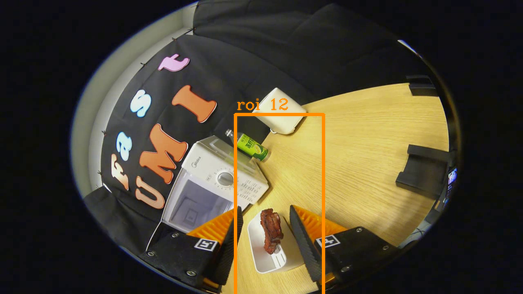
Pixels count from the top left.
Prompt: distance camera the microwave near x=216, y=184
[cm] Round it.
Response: 29 cm

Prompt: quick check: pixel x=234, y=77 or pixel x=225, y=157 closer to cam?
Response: pixel x=225, y=157

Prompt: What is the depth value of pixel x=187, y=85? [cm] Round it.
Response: 59 cm

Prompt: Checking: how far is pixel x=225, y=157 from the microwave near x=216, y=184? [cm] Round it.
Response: 8 cm

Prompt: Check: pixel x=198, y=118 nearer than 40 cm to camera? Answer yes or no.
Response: no

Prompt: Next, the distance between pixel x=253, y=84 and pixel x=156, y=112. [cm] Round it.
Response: 63 cm

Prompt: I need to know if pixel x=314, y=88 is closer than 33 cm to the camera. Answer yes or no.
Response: no

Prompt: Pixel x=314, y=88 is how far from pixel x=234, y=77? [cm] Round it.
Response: 49 cm

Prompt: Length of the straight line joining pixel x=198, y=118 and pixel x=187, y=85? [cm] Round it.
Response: 27 cm

